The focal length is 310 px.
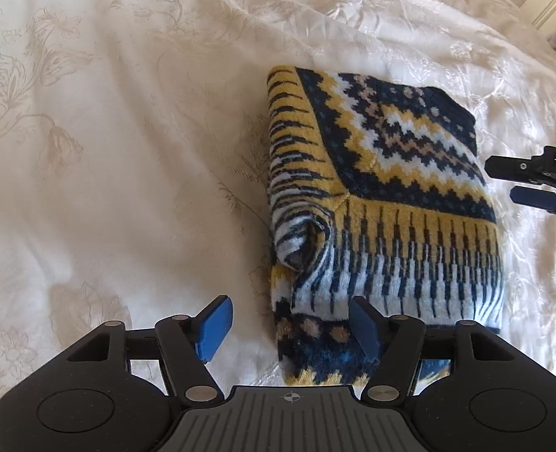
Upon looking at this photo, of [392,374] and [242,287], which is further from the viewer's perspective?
[242,287]

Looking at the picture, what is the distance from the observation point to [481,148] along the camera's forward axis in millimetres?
320

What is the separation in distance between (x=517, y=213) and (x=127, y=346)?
1.285 ft

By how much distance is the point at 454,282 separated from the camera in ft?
0.610

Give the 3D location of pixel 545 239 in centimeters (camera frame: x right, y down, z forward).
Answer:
(35.0, 1.6, 29.0)

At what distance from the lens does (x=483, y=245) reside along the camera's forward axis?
0.655 ft

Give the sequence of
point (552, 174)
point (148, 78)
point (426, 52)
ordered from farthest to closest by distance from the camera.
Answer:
point (426, 52), point (148, 78), point (552, 174)

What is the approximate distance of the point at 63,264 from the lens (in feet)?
0.526

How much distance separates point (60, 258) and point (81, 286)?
0.95 inches

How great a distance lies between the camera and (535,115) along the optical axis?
1.581 feet

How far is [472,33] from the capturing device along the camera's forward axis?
1.775ft

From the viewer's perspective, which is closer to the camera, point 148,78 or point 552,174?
point 552,174

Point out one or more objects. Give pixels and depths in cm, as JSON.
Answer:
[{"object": "cream flowery bedspread", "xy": [109, 163], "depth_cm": 18.5}]

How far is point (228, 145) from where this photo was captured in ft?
0.706

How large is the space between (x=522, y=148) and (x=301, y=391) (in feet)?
1.675

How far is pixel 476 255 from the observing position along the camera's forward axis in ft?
0.641

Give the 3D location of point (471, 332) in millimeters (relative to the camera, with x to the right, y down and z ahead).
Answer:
(61, 34, 79)

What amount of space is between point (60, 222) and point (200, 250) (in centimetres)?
10.0
